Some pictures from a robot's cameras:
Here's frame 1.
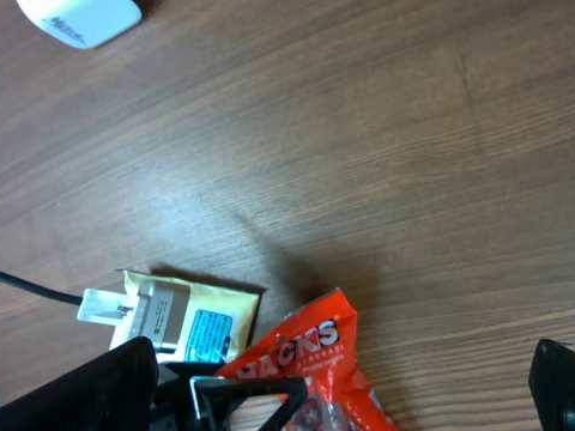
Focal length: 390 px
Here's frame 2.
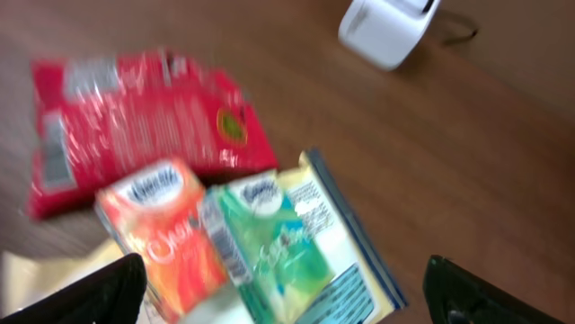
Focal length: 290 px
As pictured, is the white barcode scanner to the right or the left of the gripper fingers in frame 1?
left
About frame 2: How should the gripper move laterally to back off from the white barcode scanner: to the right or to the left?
left
